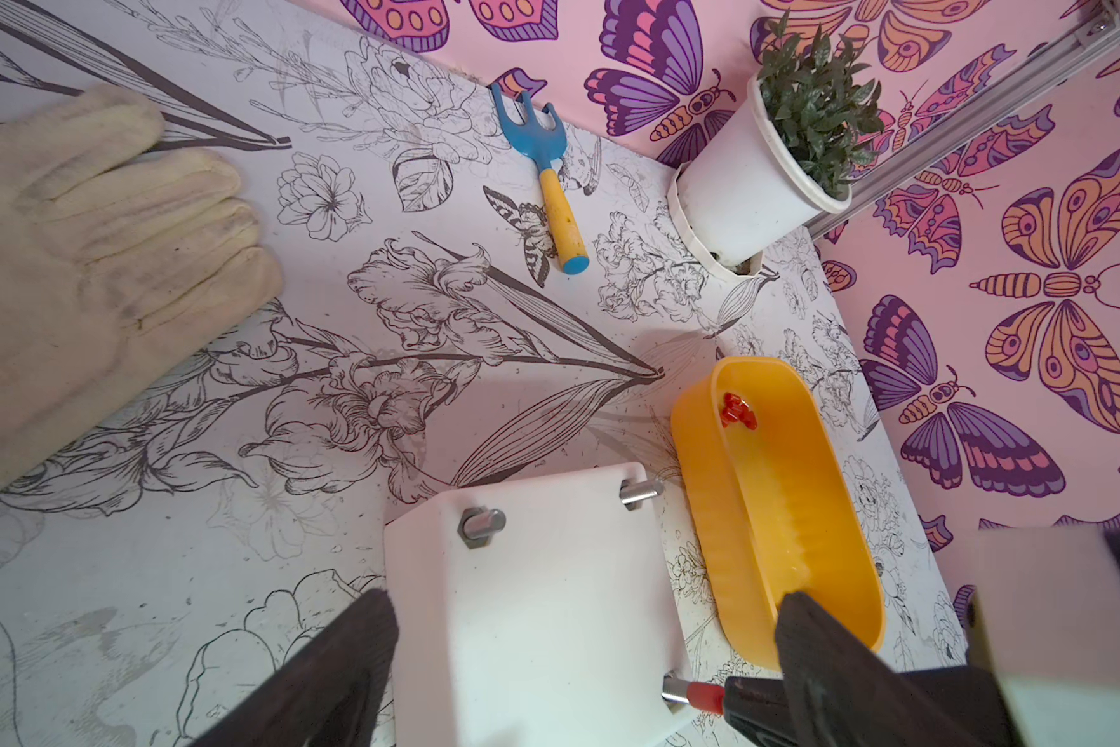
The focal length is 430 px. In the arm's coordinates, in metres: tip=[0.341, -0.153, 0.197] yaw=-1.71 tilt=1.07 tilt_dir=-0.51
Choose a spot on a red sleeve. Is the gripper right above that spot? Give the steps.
Red sleeve: at (701, 695)
Spot straight below the gripper: (468, 617)
Offset right in the image: about 0.096 m
Offset up in the image: about -0.027 m
Image right, in the arm's axes = (cos(yaw), sin(yaw)) = (cos(-1.71), sin(-1.71)) = (-0.139, -0.990)
Image up, in the arm's axes = (-sin(yaw), cos(yaw)) = (0.990, -0.139)
Move = offset right * image right + offset up * image up = 0.096 * (-0.139, -0.990) + (-0.027) * (0.990, -0.139) = (-0.040, -0.091) m
Goal = tip + move = (0.341, -0.153) + (-0.040, -0.091) = (0.301, -0.244) m
Length of the move = sqrt((-0.040)^2 + (-0.091)^2) = 0.099 m
Lined up (within 0.02 m)? 0.099 >= 0.02, so no
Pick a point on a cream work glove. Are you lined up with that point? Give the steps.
Cream work glove: at (112, 249)
Spot straight below the gripper: (468, 617)
Offset right in the image: about -0.169 m
Offset up in the image: about 0.151 m
Image right, in the arm's axes = (cos(yaw), sin(yaw)) = (cos(-1.71), sin(-1.71)) = (-0.139, -0.990)
Image up, in the arm's axes = (-sin(yaw), cos(yaw)) = (0.990, -0.139)
Move = offset right * image right + offset up * image up = -0.169 * (-0.139, -0.990) + 0.151 * (0.990, -0.139) = (0.173, 0.146) m
Goal = tip + move = (0.341, -0.153) + (0.173, 0.146) = (0.514, -0.007) m
Length of the move = sqrt(0.173^2 + 0.146^2) = 0.226 m
Lined up (within 0.02 m)? 0.226 >= 0.02, so no
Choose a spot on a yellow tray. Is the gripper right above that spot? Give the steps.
Yellow tray: at (698, 462)
Spot straight below the gripper: (468, 617)
Offset right in the image: about 0.213 m
Offset up in the image: about 0.108 m
Image right, in the arm's axes = (cos(yaw), sin(yaw)) = (cos(-1.71), sin(-1.71)) = (-0.139, -0.990)
Image up, in the arm's axes = (-sin(yaw), cos(yaw)) = (0.990, -0.139)
Move = offset right * image right + offset up * image up = 0.213 * (-0.139, -0.990) + 0.108 * (0.990, -0.139) = (0.077, -0.226) m
Goal = tip + move = (0.341, -0.153) + (0.077, -0.226) = (0.418, -0.379) m
Length of the move = sqrt(0.077^2 + (-0.226)^2) = 0.239 m
Lined up (within 0.02 m)? 0.239 >= 0.02, so no
